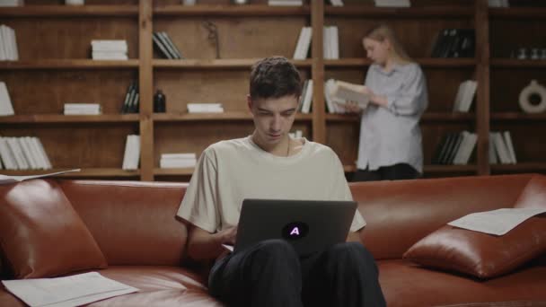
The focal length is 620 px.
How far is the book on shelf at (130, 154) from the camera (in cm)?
438.3
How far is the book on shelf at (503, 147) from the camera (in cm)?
467.2
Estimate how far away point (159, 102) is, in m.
4.434
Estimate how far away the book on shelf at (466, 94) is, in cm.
461.7
